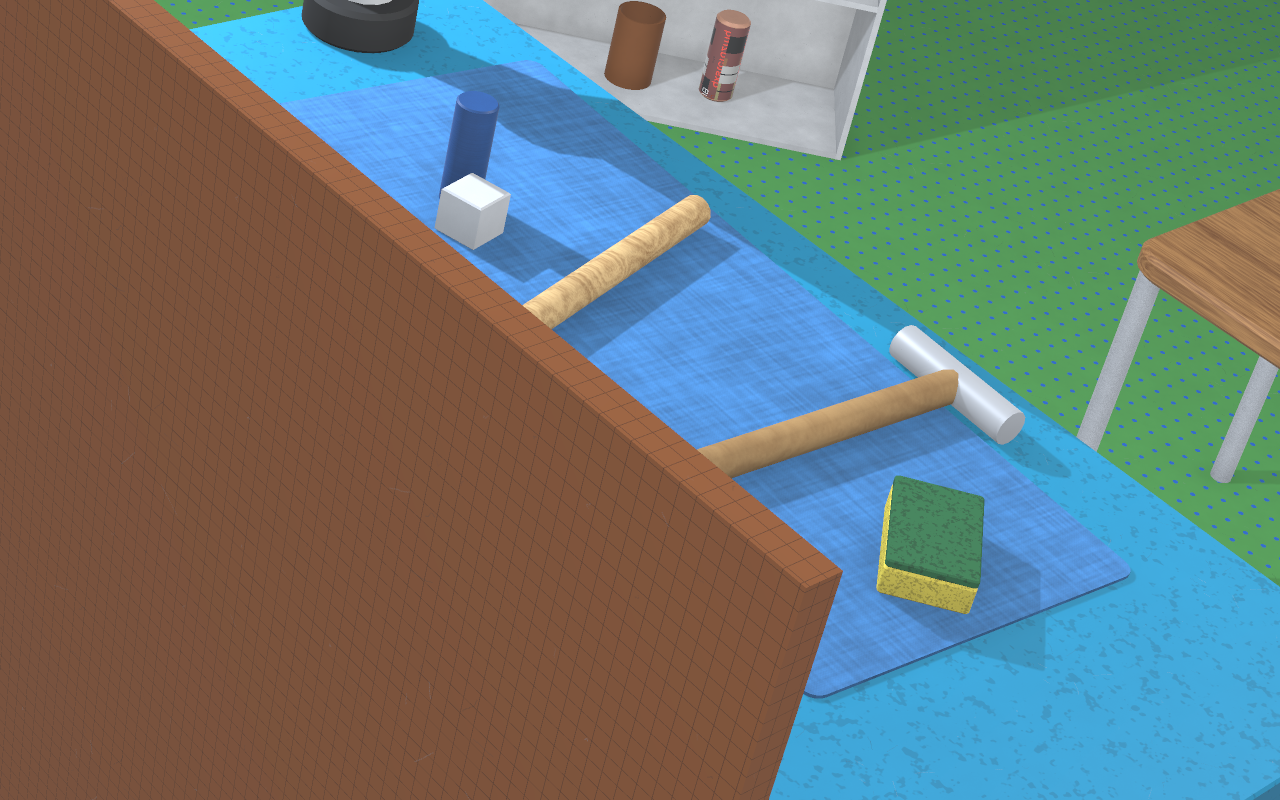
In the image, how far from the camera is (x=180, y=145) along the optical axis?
115.2 centimetres

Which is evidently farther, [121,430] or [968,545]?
[968,545]

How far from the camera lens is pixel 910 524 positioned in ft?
5.178

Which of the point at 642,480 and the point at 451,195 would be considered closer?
the point at 642,480

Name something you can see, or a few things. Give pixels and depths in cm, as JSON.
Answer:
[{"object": "hammer", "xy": [877, 410], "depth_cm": 168.9}, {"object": "cylinder", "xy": [470, 137], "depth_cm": 178.6}]

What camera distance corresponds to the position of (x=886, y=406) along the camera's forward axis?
5.557 feet

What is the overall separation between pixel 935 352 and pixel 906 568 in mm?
253

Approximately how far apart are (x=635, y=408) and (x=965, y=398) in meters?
0.776

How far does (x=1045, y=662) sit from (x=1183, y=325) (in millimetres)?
2129

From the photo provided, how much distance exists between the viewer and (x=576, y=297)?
1.723m

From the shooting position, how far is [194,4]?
3.759m

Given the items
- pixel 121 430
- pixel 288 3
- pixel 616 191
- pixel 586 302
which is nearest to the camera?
pixel 121 430

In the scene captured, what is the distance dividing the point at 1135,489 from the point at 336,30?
0.722 meters

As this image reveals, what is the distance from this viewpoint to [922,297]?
3.505 metres

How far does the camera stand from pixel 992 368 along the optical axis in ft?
11.135

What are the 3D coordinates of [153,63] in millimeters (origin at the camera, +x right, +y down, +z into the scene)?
(-223, -154, 1150)

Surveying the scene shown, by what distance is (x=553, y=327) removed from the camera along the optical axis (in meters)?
1.709

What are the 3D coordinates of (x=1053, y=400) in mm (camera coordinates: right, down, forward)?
(553, 1, 3361)
